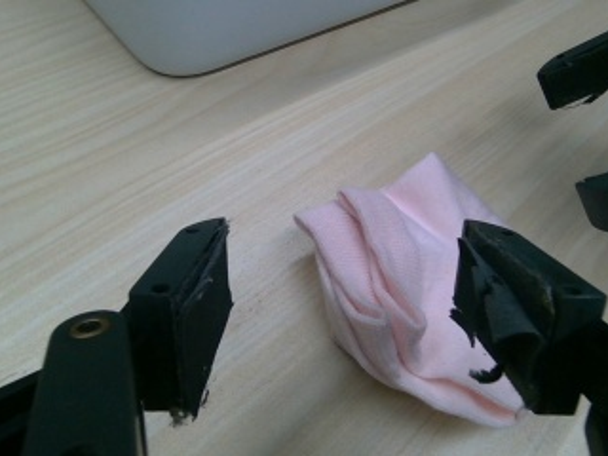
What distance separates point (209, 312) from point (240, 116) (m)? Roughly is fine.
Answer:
0.15 meters
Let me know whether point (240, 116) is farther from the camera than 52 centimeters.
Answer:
no
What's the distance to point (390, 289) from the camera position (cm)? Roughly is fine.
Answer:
14 centimeters
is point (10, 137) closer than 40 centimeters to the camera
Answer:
yes
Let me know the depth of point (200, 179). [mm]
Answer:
189 millimeters
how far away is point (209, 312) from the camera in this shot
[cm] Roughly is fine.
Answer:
9 centimeters
